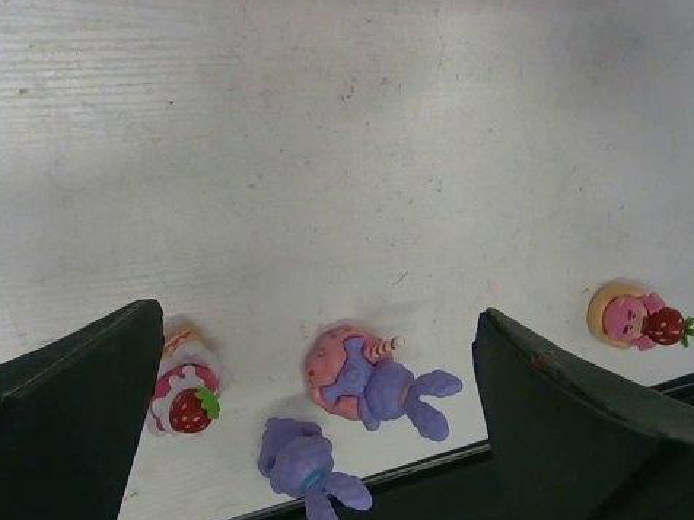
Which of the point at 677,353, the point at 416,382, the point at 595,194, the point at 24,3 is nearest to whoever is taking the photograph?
the point at 24,3

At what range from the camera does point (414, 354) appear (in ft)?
1.338

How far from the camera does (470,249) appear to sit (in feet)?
1.351

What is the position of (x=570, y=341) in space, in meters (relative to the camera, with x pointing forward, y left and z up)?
(0.476, -0.184, -0.067)

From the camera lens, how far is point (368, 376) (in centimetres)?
35.8

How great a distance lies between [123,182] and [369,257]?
158 millimetres

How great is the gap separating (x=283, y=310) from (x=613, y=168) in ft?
0.956

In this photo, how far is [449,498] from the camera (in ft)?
1.468

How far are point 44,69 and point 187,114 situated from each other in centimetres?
7.2

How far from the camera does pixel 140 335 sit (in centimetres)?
13.3

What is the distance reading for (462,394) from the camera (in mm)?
436

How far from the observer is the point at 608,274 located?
0.481 m

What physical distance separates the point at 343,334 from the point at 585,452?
0.934ft

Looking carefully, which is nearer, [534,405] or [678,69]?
[534,405]

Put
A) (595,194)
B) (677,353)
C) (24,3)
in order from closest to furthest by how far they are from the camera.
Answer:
(24,3) → (595,194) → (677,353)

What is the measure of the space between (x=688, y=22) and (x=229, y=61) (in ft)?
1.268

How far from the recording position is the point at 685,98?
1.581 feet

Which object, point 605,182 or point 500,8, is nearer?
point 500,8

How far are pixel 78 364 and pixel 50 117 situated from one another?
22.4cm

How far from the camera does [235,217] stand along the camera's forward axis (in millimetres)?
332

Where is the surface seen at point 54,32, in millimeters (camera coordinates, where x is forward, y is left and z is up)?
(274, 143, 111)

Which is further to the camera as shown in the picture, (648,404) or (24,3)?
(24,3)

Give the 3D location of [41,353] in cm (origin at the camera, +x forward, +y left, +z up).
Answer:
(10.4, 5.7, -1.7)
